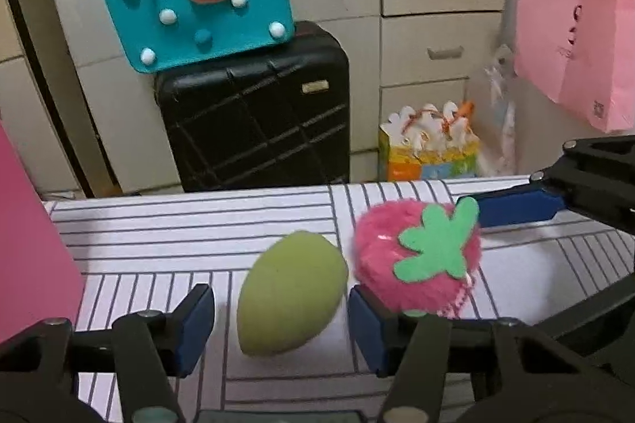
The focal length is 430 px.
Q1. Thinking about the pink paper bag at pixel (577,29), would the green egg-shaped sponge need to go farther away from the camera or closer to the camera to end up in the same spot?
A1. farther

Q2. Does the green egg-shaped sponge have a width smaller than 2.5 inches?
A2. Yes.

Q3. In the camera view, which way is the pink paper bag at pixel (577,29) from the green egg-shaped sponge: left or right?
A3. right

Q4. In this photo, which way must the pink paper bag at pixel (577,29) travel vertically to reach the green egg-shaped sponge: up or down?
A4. down

